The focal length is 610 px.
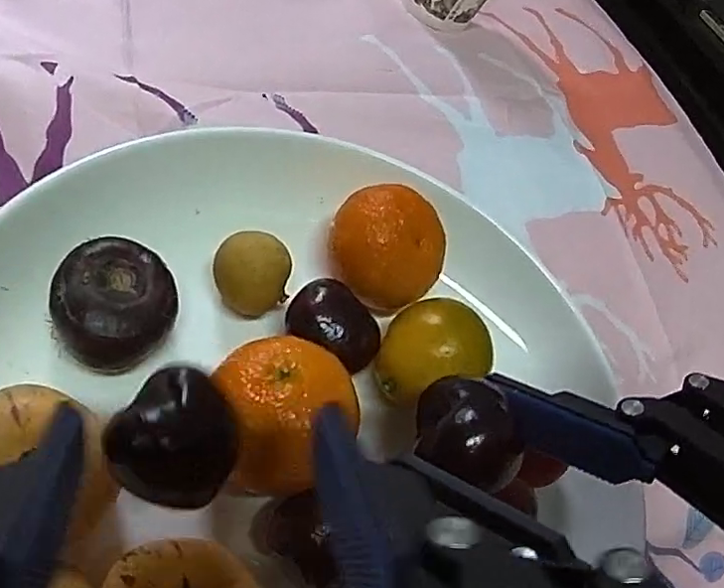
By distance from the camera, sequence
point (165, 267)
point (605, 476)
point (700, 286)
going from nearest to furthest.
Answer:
point (605, 476) → point (165, 267) → point (700, 286)

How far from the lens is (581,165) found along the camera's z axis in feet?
1.132

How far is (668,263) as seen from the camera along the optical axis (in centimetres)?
33.4

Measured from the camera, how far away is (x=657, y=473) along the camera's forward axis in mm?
147

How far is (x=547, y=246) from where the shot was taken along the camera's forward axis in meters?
0.301

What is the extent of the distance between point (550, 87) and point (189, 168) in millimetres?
272

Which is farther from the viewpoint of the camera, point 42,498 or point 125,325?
point 125,325

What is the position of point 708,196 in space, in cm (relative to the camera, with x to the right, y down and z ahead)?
(25.7, -6.3, 38.8)

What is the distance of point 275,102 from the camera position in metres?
0.286

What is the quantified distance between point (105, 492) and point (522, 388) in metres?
0.119

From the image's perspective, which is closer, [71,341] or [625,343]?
[71,341]

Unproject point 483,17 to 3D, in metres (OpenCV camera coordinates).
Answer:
(0.096, -0.192, 0.403)

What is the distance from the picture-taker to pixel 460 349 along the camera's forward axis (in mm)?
199

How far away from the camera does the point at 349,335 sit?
0.201 meters

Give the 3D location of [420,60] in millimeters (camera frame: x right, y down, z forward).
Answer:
(40, -137, 347)

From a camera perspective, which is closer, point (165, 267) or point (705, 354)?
point (165, 267)

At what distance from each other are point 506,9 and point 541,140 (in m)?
0.146

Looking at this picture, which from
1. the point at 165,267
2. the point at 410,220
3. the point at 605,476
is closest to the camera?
the point at 605,476

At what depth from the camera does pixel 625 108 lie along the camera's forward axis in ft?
1.308

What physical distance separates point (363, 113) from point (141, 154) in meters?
0.141

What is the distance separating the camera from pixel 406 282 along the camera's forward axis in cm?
21.6

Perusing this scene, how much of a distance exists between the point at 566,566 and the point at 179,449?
7.4cm

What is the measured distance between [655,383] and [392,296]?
16.5 cm
